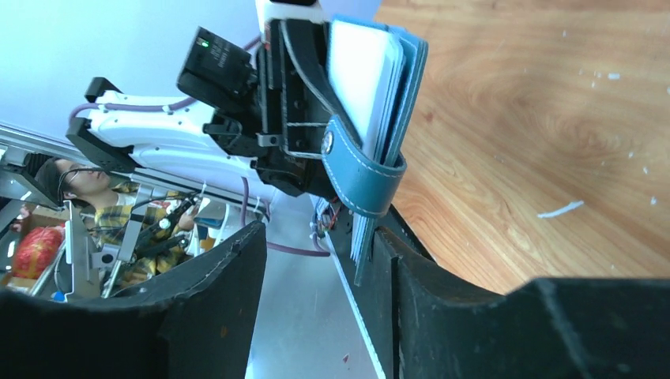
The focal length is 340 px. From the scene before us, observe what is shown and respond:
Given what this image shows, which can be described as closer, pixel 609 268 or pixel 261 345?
pixel 609 268

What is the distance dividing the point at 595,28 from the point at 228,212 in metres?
0.78

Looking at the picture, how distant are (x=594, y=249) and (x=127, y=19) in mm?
788

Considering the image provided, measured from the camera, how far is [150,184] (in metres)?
0.79

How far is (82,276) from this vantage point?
684 millimetres

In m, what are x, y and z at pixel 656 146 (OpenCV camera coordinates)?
(0.208, -0.026, 0.215)

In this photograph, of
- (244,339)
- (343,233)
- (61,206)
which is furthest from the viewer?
(61,206)

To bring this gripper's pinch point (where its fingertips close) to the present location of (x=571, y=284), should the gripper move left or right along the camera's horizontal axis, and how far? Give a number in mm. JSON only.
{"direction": "right", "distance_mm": 30}

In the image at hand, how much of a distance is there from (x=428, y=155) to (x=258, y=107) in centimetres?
20.5

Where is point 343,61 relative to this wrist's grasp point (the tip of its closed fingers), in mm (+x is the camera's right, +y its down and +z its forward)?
(13, -96, 62)

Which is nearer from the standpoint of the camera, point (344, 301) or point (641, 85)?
point (641, 85)

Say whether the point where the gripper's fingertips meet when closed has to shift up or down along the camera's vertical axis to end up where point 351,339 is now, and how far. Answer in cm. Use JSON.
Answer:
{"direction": "down", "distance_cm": 17.4}

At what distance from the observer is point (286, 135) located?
10.44 inches

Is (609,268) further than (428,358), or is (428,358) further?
(609,268)

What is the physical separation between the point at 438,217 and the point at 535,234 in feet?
0.35

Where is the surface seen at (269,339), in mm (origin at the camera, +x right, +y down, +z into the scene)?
(-119, 292, 648)

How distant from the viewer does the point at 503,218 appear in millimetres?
295

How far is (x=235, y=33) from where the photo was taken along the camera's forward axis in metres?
0.69

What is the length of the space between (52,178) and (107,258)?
220 millimetres

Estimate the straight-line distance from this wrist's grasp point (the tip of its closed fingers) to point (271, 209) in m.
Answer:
0.75

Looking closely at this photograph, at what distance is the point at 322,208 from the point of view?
610 mm

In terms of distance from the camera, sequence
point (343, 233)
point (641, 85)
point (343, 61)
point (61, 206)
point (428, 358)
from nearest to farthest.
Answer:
1. point (428, 358)
2. point (343, 61)
3. point (641, 85)
4. point (343, 233)
5. point (61, 206)

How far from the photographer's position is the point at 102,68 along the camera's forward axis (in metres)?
0.67

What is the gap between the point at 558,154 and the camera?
0.27 m

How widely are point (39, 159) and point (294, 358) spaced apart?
687 millimetres

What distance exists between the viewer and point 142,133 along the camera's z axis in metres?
0.43

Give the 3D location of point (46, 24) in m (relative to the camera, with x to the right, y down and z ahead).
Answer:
(-0.525, -0.300, 0.618)
